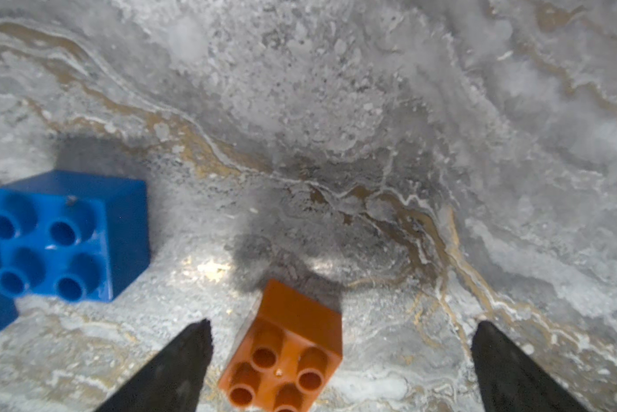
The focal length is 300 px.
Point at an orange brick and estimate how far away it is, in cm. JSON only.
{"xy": [289, 355], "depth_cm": 9.7}
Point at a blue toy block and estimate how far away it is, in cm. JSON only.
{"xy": [68, 226], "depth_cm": 8.6}
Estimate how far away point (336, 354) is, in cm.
9.7
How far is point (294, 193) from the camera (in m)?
0.10
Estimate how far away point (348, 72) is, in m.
0.09
